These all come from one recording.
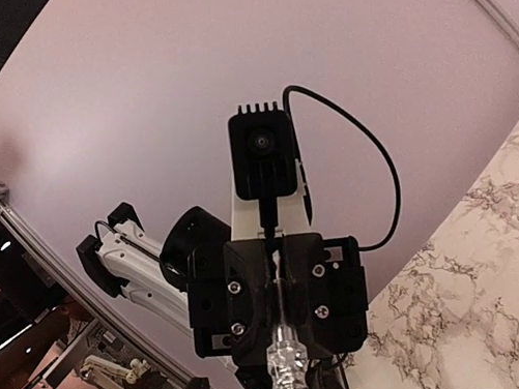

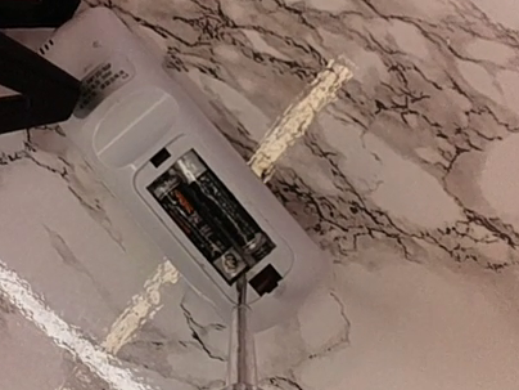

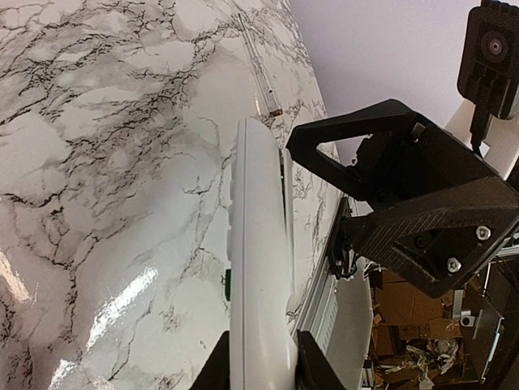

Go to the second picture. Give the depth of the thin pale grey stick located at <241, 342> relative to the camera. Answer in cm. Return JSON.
{"answer_cm": 11.7}
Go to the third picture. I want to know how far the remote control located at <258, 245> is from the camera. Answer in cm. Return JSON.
{"answer_cm": 8.1}
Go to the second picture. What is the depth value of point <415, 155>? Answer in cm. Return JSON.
{"answer_cm": 17.9}
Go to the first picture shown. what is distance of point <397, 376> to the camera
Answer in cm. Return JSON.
{"answer_cm": 38.2}
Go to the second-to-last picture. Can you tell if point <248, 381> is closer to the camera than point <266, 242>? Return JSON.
{"answer": true}
